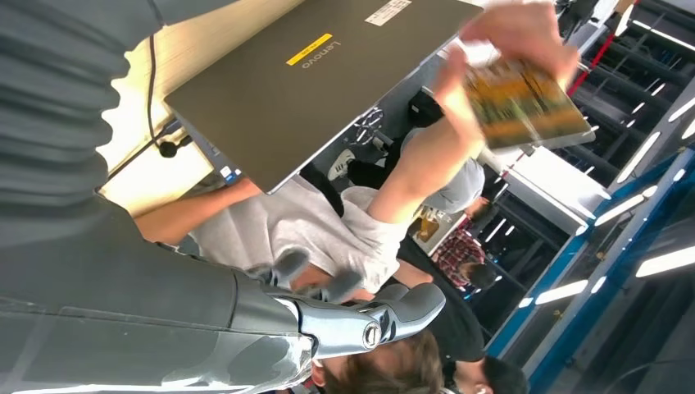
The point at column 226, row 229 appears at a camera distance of 80.1 centimeters.
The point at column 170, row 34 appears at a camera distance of 49.7 centimeters.
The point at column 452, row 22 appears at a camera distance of 52.2 centimeters.
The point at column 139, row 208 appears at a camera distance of 68.7 centimeters.
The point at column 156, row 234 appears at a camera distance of 69.3 centimeters.
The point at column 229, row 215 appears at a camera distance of 82.2 centimeters.
